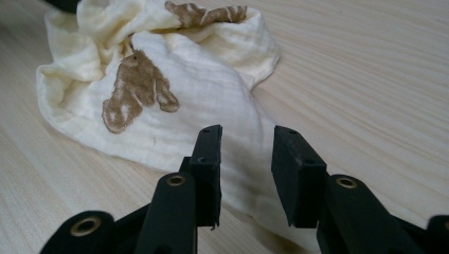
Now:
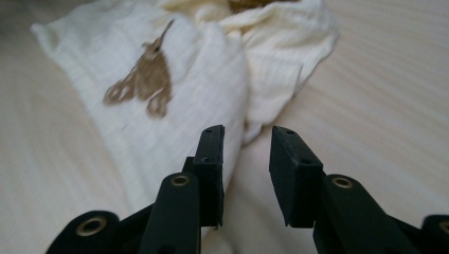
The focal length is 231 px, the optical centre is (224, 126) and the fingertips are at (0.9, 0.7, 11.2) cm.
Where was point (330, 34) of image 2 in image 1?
[270, 56]
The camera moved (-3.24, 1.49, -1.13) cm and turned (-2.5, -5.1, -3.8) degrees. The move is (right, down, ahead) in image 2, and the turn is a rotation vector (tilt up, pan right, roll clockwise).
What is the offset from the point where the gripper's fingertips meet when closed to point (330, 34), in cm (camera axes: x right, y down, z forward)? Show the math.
In image 1: (270, 56)
Lens distortion: small
With the camera's turn undone = (270, 56) rotated by (2.5, 5.1, 3.8) degrees = (298, 47)
Parallax in x = 298 − 330 = -32 px
Pixels from centre = 298 − 224 = 74 px
Depth = (focal length × move right − pixels from centre × move ahead) / parallax = (231 × (-3.24) − 74 × (-1.13)) / (-32) = (-748.44 − (-83.62)) / (-32) = -664.82 / (-32) = 20.8 cm
Right of the camera ≈ 9.7 cm
Down from the camera ≈ -8.4 cm
Offset = (right, down, depth) − fingertips = (9.7, -8.4, 20.8) − (0.9, 0.7, 11.2) = (8.8, -9.1, 9.6) cm
Between the fingers? no
